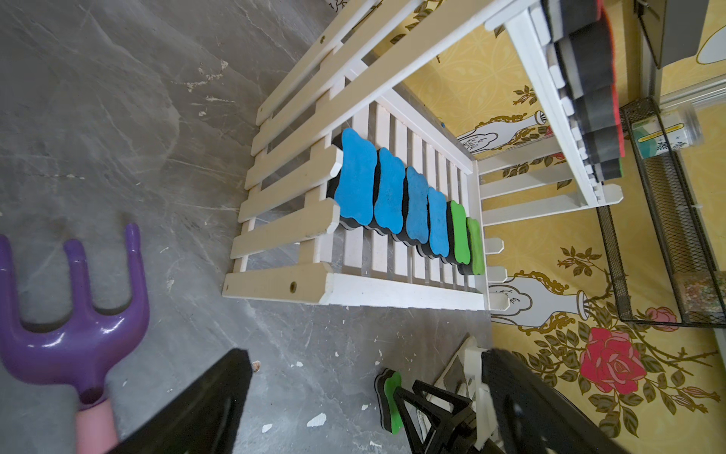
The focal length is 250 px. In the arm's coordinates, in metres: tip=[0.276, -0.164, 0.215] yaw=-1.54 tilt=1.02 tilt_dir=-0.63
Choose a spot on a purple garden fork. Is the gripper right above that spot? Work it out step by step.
Purple garden fork: at (72, 355)
Where the gripper would land: (207, 322)
Gap right in the picture ~ -0.082 m
Gap up in the picture ~ -0.013 m
Picture right, in the arm's axes = (cos(yaw), sin(yaw)) = (cos(-1.54), sin(-1.54)) = (0.031, -1.000)
Picture up, in the arm's axes = (-sin(yaw), cos(yaw)) = (1.000, 0.031)
Move = gap right * picture right + gap up * picture up = -0.082 * (0.031, -1.000) + (-0.013) * (1.000, 0.031) = (-0.016, 0.082) m
Target = tip + move = (0.276, -0.164) + (-0.016, 0.082) = (0.260, -0.082) m
Length of the move = sqrt((-0.016)**2 + 0.082**2) = 0.084 m
Lined up (within 0.02 m)? 0.084 >= 0.02, so no
